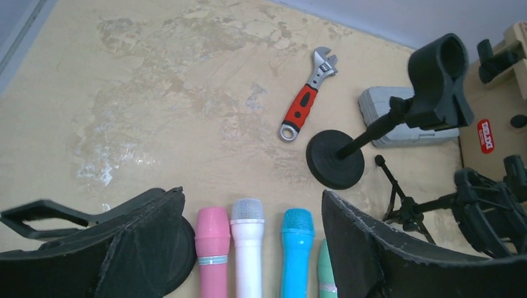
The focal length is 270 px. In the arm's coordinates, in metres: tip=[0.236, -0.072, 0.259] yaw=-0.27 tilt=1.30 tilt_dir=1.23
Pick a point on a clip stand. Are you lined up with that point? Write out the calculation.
Clip stand: pixel (436, 111)
Where the gripper would land if lowered vertically: (213, 241)
Gap right in the picture ≈ 0.186 m
Gap up in the picture ≈ 0.105 m
Picture right, in the arm's axes = (cos(yaw), sin(yaw)) = (cos(-0.27), sin(-0.27)) = (0.964, -0.267)
Picture up, in the arm's axes = (-sin(yaw), cos(yaw)) = (0.267, 0.964)
Move = gap right * picture right + gap up * picture up = 0.186 * (0.964, -0.267) + 0.105 * (0.267, 0.964) = (0.207, 0.052) m
Goal = tip + move = (0.236, -0.072) + (0.207, 0.052) = (0.443, -0.020) m
Length of the move = sqrt(0.207^2 + 0.052^2) = 0.213 m
Lined up (within 0.02 m)? 0.213 >= 0.02, so no
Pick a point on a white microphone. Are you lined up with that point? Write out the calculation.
White microphone: pixel (247, 220)
Where the gripper would land if lowered vertically: (213, 241)
Gap right in the picture ≈ 0.040 m
Gap up in the picture ≈ 0.027 m
Picture right, in the arm's axes = (cos(yaw), sin(yaw)) = (cos(-0.27), sin(-0.27)) = (0.964, -0.267)
Picture up, in the arm's axes = (-sin(yaw), cos(yaw)) = (0.267, 0.964)
Move = gap right * picture right + gap up * picture up = 0.040 * (0.964, -0.267) + 0.027 * (0.267, 0.964) = (0.046, 0.015) m
Goal = tip + move = (0.236, -0.072) + (0.046, 0.015) = (0.282, -0.057) m
Length of the move = sqrt(0.046^2 + 0.015^2) = 0.048 m
Lined up (within 0.02 m)? 0.048 >= 0.02, so no
